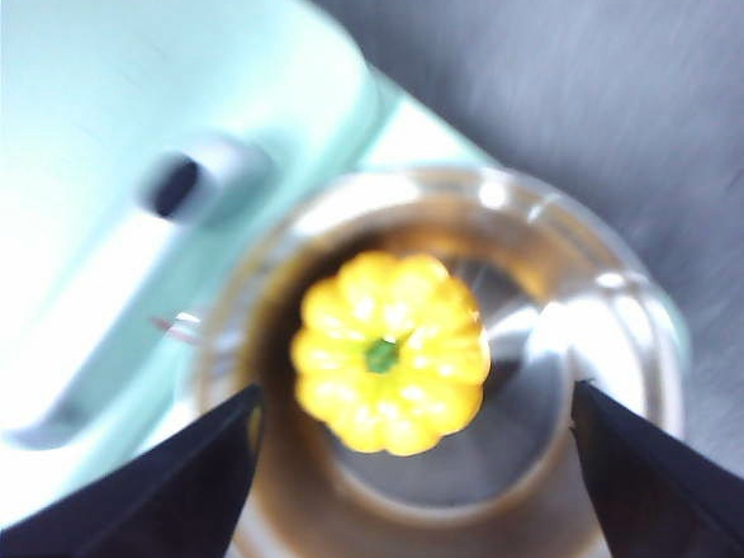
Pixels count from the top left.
### Is the pumpkin sitting left or right of the fingertips?
left

### The pumpkin is how far from the camera?
211 mm

